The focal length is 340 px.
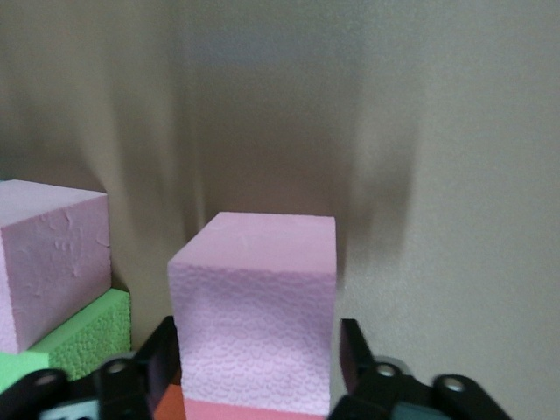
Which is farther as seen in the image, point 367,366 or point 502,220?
point 502,220

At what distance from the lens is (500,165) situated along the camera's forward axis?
5.94 inches

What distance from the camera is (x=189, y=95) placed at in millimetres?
163

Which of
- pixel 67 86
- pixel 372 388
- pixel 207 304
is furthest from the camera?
pixel 67 86

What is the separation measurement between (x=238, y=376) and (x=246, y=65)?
0.134 meters

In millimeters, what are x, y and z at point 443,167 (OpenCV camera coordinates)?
(73, -21, 155)

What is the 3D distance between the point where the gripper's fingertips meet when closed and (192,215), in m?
0.073

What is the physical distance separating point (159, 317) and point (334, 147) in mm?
143

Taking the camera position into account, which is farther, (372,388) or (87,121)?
(87,121)

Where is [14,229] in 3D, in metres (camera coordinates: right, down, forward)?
(-0.106, 0.006, 0.133)

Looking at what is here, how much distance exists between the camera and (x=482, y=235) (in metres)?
0.161

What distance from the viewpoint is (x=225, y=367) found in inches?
5.18

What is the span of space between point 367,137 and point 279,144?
41 millimetres

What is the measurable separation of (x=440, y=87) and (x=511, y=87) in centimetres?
2.9

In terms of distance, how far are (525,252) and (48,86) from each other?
0.250 m

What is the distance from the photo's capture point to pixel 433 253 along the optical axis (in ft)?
0.547

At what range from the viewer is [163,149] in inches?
6.78

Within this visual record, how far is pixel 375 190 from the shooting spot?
16.2 centimetres

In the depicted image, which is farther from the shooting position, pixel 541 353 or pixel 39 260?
pixel 541 353

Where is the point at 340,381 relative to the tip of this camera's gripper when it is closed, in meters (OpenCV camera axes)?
(0.044, 0.036, 0.033)

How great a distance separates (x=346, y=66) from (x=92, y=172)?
14.2cm

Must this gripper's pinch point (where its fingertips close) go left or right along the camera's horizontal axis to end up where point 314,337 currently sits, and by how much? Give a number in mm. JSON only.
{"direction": "right", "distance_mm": 22}

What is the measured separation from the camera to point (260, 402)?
5.37 inches

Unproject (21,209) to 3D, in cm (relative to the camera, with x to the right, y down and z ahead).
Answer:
(-11.5, -0.2, 14.7)

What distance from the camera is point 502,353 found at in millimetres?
176

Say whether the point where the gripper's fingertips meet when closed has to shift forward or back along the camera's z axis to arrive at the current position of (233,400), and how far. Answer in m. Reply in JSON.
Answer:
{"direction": "back", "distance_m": 0.026}

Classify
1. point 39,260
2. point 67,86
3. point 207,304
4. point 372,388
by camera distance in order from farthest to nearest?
point 67,86
point 39,260
point 207,304
point 372,388
